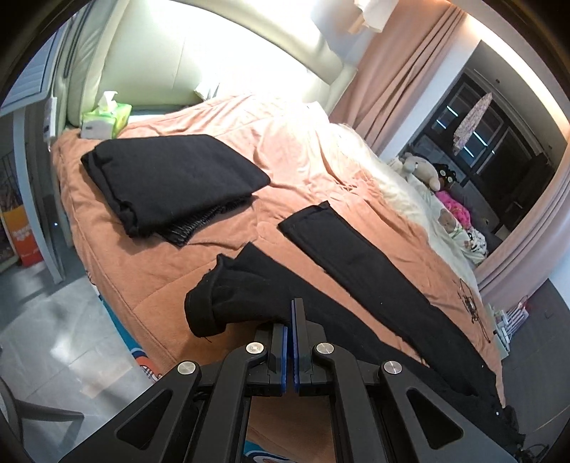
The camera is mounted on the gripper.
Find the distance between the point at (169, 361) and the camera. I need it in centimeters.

16.8 centimeters

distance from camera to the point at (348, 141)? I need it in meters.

1.028 meters

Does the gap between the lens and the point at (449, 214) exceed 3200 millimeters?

no

